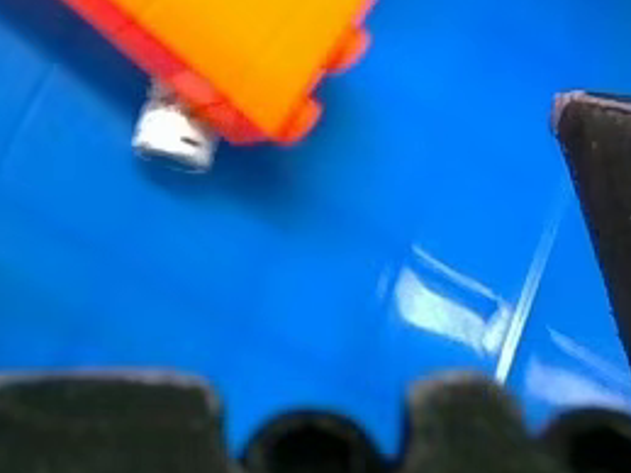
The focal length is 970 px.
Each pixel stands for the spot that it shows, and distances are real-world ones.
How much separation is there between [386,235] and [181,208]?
4.0cm

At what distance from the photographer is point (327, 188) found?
175mm

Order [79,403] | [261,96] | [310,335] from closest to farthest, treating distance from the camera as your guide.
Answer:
[79,403]
[261,96]
[310,335]

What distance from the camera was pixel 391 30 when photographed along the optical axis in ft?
0.606

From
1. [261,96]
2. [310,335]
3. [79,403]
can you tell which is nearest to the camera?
[79,403]

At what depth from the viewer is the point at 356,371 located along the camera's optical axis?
176 millimetres

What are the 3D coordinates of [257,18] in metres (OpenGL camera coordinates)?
(-0.009, 0.032, -0.140)

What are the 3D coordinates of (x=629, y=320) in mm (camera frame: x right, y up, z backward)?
(29, -7, -94)

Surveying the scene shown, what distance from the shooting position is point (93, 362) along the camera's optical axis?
154 mm

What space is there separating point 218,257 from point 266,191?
0.58 inches

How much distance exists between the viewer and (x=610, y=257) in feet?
0.319

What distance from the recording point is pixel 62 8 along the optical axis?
0.501 ft

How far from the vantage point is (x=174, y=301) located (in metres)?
0.160

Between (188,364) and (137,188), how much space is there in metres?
0.030

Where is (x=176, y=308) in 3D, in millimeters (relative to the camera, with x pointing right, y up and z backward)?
(-23, -12, -160)

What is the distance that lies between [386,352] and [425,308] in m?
0.011

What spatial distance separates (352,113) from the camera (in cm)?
17.9

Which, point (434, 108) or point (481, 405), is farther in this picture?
point (434, 108)

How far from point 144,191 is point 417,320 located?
0.057 meters

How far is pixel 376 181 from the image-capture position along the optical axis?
0.592 feet

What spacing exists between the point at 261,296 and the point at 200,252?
1.3 centimetres

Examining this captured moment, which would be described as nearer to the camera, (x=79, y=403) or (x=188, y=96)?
(x=79, y=403)

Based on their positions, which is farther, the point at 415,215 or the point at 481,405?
the point at 415,215
